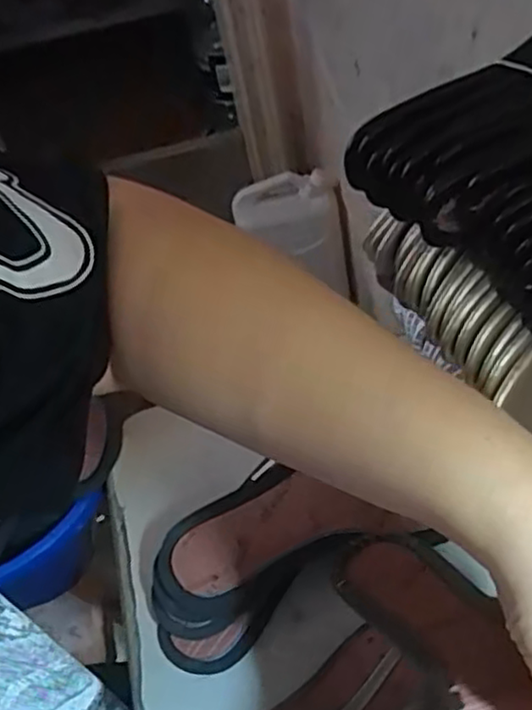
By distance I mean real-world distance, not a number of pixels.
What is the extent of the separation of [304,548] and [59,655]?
0.723 feet

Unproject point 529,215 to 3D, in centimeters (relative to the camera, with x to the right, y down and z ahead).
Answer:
(13.9, -6.8, 35.2)

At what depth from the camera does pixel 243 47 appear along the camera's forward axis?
6.127 feet

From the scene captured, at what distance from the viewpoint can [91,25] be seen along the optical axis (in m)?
2.52

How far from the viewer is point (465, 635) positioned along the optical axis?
0.24 metres

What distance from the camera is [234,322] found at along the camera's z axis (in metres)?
0.27

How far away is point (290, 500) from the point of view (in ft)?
1.54

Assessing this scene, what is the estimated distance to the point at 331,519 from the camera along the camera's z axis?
45.7 centimetres

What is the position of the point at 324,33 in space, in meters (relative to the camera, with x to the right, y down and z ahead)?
(0.135, -0.609, 1.520)

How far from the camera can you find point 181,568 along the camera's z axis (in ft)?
1.50

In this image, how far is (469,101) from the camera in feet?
1.38

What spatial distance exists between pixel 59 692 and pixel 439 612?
16.5 centimetres

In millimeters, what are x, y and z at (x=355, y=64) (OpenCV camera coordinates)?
(187, -524, 1426)

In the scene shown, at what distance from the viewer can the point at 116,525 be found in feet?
1.80

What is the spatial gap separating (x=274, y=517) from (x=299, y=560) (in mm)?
36
